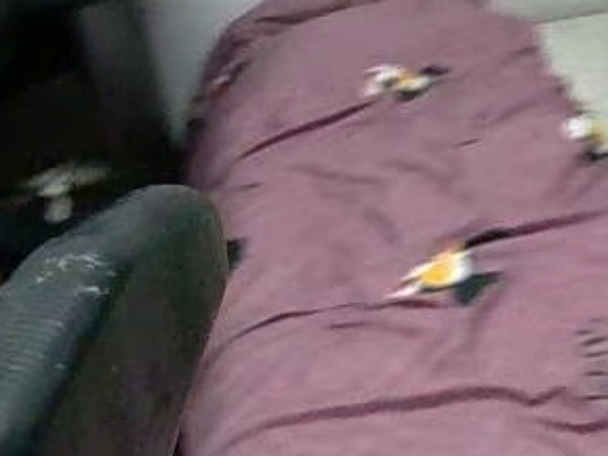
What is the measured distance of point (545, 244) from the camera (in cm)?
78.1

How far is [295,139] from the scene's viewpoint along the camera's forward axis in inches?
42.64

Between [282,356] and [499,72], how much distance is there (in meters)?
0.606

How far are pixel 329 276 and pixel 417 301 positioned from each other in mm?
101

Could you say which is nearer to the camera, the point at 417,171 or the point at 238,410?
the point at 238,410

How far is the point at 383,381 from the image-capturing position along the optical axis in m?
0.681

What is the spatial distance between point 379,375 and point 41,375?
0.639 meters

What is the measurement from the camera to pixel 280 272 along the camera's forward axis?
2.770 feet

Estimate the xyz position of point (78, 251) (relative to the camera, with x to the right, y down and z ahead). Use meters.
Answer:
(-0.019, 0.002, 0.079)

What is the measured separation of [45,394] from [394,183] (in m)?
0.894

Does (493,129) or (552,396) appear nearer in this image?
(552,396)

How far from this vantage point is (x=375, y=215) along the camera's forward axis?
0.903 meters

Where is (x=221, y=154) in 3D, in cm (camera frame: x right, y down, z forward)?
(-10.3, -9.6, 113.2)

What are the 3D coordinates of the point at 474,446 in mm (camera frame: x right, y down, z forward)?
(120, 154, 601)

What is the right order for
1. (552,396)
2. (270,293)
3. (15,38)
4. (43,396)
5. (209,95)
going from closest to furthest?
(43,396) < (552,396) < (270,293) < (15,38) < (209,95)

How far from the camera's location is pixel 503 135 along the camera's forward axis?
980 millimetres

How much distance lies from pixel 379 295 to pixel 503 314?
0.399 feet

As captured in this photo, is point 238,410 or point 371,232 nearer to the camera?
point 238,410

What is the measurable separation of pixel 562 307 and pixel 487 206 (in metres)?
0.194

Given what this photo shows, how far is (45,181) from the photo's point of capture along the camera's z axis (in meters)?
1.157

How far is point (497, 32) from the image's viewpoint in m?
1.243

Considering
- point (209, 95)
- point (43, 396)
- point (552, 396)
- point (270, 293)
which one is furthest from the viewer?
point (209, 95)

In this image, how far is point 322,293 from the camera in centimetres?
80.3
